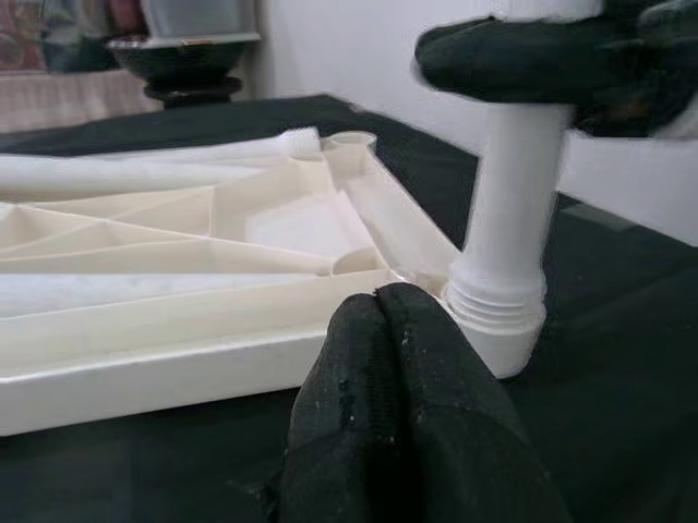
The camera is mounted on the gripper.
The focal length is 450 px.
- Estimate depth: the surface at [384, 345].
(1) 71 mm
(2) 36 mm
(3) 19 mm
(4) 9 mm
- 1
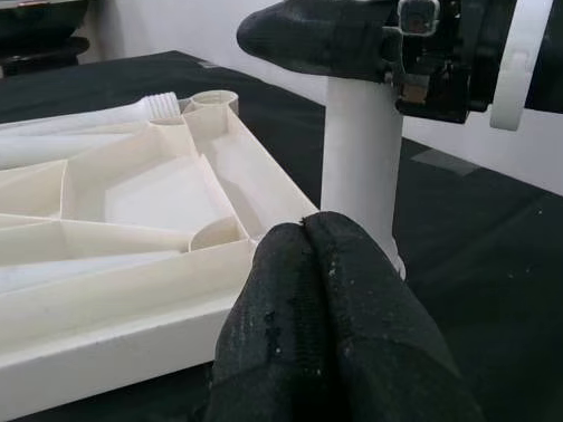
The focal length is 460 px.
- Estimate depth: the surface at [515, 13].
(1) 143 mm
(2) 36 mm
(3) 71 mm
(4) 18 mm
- 1
